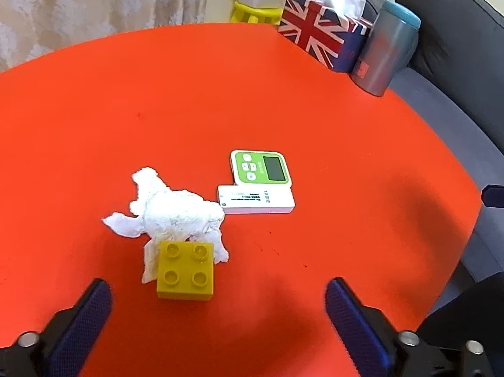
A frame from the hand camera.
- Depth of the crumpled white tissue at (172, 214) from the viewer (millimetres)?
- I'd say 168 mm.
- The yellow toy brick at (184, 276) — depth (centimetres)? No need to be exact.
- Roughly 15 cm from the viewpoint.
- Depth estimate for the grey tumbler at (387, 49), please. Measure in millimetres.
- The grey tumbler at (387, 49) sits about 287 mm away.
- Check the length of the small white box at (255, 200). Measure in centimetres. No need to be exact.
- Around 6 cm long.
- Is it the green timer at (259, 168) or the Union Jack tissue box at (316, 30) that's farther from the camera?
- I think the Union Jack tissue box.
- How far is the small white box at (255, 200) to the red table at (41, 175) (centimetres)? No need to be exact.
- Approximately 18 cm.
